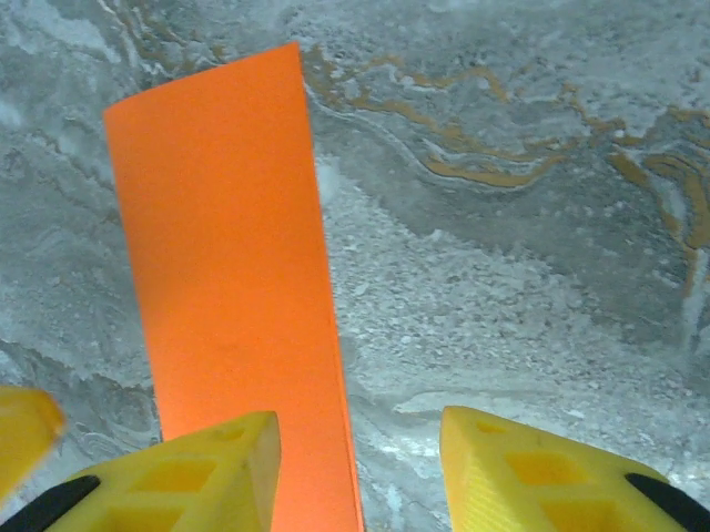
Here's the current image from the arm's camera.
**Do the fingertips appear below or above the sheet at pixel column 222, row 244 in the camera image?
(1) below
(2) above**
1

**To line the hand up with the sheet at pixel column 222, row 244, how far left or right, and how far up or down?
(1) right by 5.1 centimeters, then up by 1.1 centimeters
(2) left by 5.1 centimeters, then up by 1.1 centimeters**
2

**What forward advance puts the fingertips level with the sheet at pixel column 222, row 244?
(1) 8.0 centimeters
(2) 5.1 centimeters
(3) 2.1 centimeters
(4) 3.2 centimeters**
1

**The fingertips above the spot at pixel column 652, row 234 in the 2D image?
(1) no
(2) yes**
1

